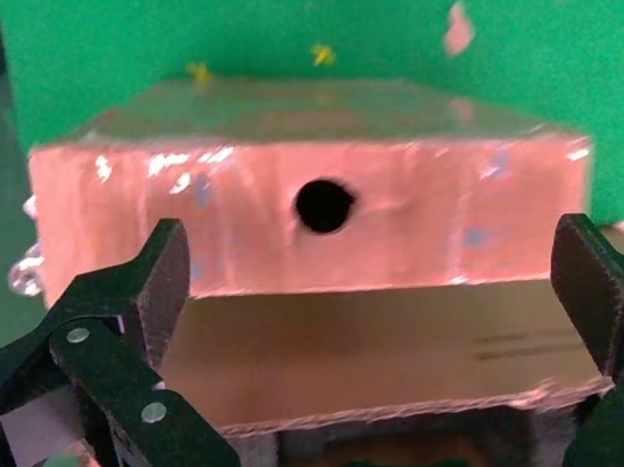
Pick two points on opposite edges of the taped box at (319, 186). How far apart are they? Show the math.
True size ≈ 19.9 cm
Endpoints: (32, 189), (588, 184)
Size in pixels = √((588 - 32)² + (189 - 184)²) = 556 px
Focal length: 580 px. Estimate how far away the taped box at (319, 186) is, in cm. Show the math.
Depth = focal length · true size / size in pixels = 580 · 19.9 / 556 = 20.8 cm
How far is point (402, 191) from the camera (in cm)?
20.7
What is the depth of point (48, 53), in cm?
38.4
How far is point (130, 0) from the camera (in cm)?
37.8
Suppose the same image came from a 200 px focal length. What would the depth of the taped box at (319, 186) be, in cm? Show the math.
Depth = focal length · true size / size in pixels = 200 · 19.9 / 556 = 7.2 cm
